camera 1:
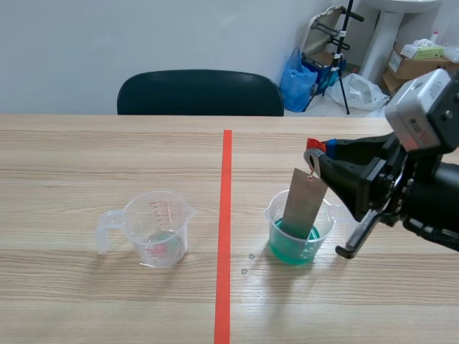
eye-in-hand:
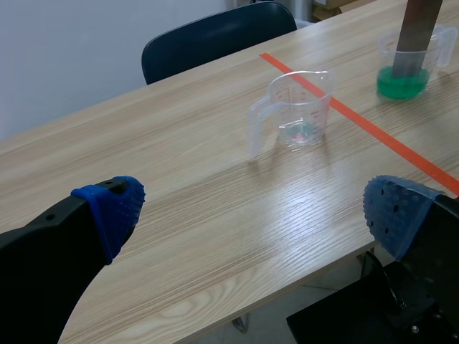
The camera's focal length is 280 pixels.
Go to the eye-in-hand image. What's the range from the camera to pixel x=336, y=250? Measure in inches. 12.2
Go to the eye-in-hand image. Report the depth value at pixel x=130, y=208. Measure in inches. 4.0
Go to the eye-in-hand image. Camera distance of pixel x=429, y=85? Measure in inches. 19.0
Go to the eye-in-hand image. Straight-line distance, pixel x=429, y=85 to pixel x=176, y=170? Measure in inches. 17.9
